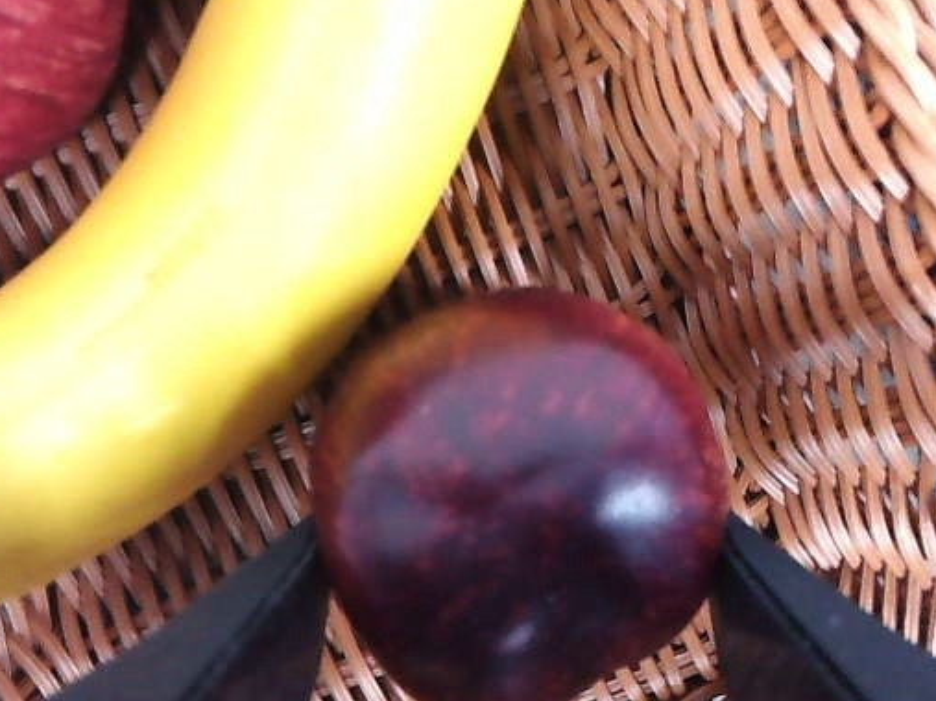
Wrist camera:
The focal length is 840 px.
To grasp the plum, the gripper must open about 53 millimeters.
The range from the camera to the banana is 112 millimeters.
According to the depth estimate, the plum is 96 millimeters from the camera.
